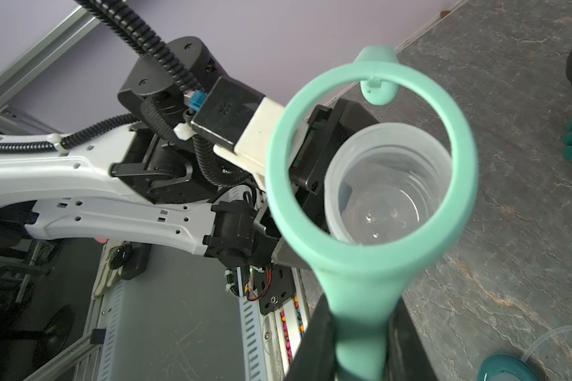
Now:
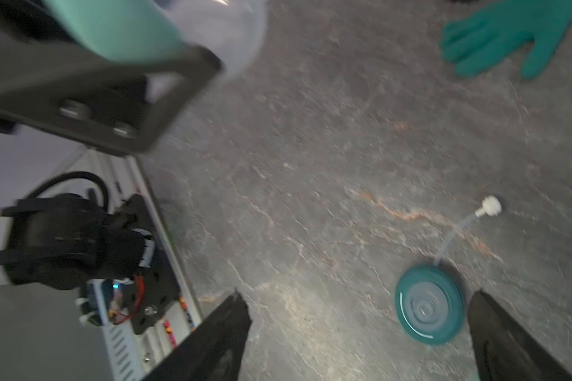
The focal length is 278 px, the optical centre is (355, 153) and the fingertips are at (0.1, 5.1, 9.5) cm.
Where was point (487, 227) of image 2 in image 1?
out of view
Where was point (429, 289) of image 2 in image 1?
out of view
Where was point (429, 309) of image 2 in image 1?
out of view
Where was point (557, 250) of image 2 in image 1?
out of view
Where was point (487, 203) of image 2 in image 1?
out of view
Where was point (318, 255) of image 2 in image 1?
[410, 305]
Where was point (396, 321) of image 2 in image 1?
out of view
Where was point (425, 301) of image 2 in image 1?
out of view
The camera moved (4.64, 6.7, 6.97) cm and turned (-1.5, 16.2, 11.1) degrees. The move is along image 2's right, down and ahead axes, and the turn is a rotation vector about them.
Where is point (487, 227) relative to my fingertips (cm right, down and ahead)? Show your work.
Same point in image 1: out of view, so can't triangulate
Depth ≈ 29.9 cm
Right of the camera ≈ 14.2 cm
Down from the camera ≈ 7.4 cm
Offset = (right, down, depth) - fingertips = (14.2, 7.4, 29.9) - (0.1, 5.1, 9.5) = (14.1, 2.3, 20.4) cm
Between the fingers? no
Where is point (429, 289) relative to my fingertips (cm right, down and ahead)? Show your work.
Same point in image 1: out of view, so can't triangulate
Depth ≈ 27.2 cm
Right of the camera ≈ 7.2 cm
Down from the camera ≈ 12.4 cm
Offset = (right, down, depth) - fingertips = (7.2, 12.4, 27.2) - (0.1, 5.1, 9.5) = (7.1, 7.3, 17.7) cm
Between the fingers? no
